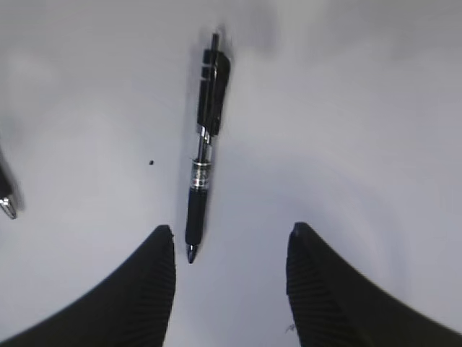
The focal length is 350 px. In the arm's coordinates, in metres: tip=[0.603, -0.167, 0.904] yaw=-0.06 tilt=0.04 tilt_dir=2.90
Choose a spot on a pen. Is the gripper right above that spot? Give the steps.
Pen: pixel (215, 68)
Spot straight below the gripper: (232, 130)
Offset right in the picture ≈ -0.010 m
Offset up in the picture ≈ 0.038 m
Picture right, in the arm's axes = (cos(yaw), sin(yaw)) = (cos(-0.06), sin(-0.06)) = (0.998, -0.060)
Picture up, in the arm's axes = (-sin(yaw), cos(yaw)) = (0.060, 0.998)
Move = offset right × picture right + offset up × picture up = -0.010 × (0.998, -0.060) + 0.038 × (0.060, 0.998) = (-0.008, 0.039) m
Goal = tip + move = (0.603, -0.167) + (-0.008, 0.039) = (0.595, -0.128) m
Distance to move = √((-0.008)² + 0.039²) = 0.040 m
Lined up (within 0.02 m)? 0.040 ≥ 0.02, so no
